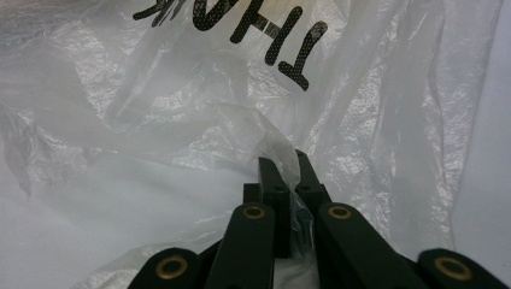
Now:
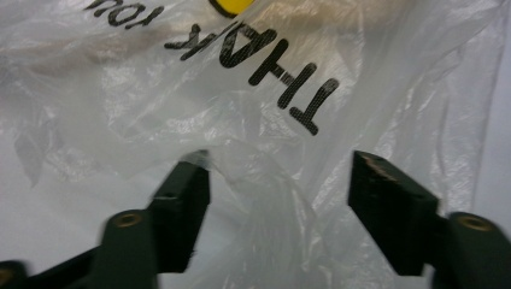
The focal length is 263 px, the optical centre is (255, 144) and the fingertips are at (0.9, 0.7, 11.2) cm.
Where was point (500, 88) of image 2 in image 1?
[508, 3]
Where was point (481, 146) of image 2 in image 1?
[484, 71]
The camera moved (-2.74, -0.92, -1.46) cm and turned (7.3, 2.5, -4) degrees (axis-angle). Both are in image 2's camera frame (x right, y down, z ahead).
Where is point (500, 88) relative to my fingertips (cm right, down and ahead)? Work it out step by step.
Same point in image 1: (508, 3)
Lens distortion: small, but the point shifts too little to triangulate reliably
Depth by eye: about 17.2 cm
Right of the camera: about 16.2 cm
Down from the camera: about -3.7 cm
Offset = (right, down, depth) - fingertips = (16.2, -3.7, 17.2) - (0.9, 0.7, 11.2) = (15.3, -4.4, 6.0) cm
Would closing now pinch that exact spot? no
